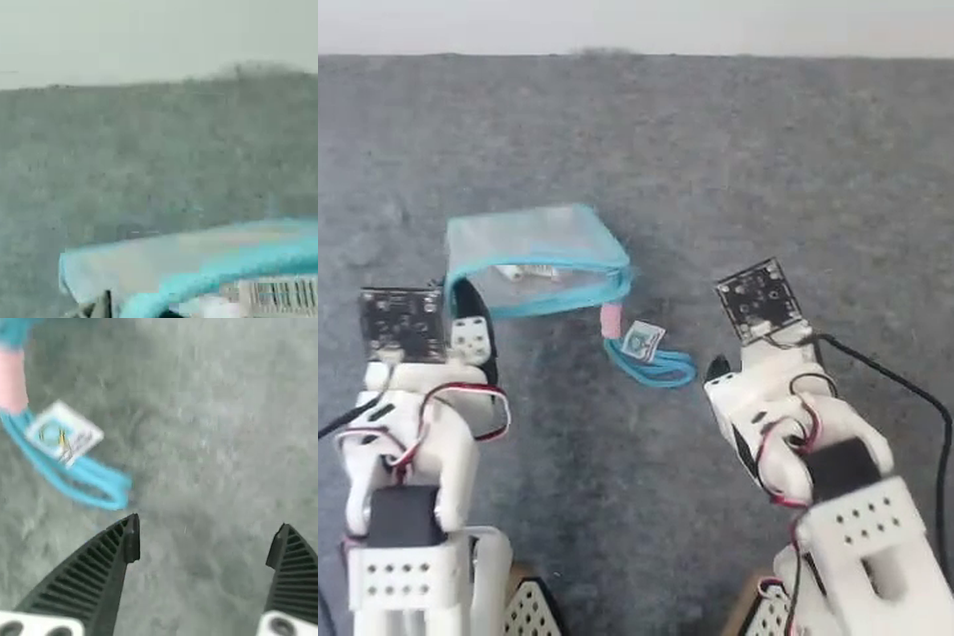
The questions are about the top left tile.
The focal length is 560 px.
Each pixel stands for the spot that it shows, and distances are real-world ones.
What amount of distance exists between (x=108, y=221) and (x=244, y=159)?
0.299 feet

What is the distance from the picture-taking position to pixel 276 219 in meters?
0.299

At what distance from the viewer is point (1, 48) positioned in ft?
1.420

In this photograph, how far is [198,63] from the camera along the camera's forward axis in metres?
0.435

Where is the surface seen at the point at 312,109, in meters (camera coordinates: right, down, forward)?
(0.100, -0.032, 0.370)

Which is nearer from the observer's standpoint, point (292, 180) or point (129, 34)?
point (292, 180)

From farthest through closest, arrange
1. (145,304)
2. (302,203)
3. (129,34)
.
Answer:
1. (129,34)
2. (302,203)
3. (145,304)

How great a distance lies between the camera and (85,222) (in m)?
0.306

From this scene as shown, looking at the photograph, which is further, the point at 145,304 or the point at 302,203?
the point at 302,203

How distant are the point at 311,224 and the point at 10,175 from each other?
17.7 centimetres

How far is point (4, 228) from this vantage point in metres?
0.307

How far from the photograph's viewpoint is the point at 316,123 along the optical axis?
0.359 metres

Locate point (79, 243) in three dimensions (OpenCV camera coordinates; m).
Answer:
(-0.042, 0.044, 0.295)

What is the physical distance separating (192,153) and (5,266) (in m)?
0.128

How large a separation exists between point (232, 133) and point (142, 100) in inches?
2.85

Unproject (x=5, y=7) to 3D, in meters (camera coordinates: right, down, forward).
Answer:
(-0.111, -0.108, 0.428)

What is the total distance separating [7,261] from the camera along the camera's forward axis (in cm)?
28.9

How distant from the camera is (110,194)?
1.056 feet

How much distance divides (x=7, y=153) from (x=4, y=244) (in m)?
0.077

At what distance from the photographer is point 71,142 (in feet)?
1.188

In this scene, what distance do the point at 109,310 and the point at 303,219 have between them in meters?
0.195

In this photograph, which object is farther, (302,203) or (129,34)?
(129,34)

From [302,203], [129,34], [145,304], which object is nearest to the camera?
[145,304]
